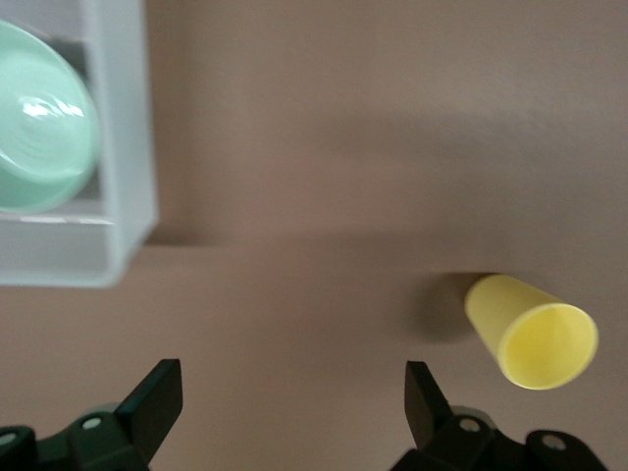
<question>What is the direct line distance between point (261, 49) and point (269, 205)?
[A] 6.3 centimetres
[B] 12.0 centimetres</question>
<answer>B</answer>
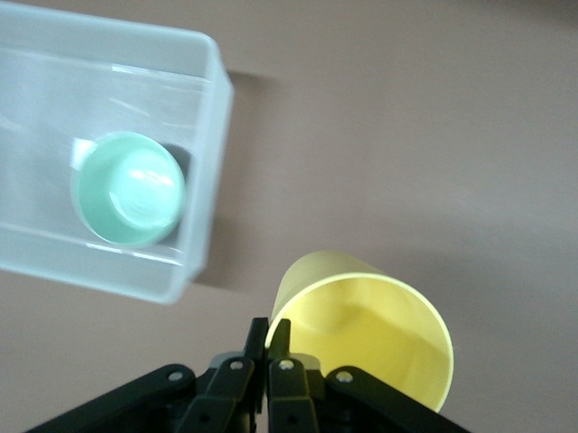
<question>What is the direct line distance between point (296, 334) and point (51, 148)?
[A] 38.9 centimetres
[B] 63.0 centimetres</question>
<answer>A</answer>
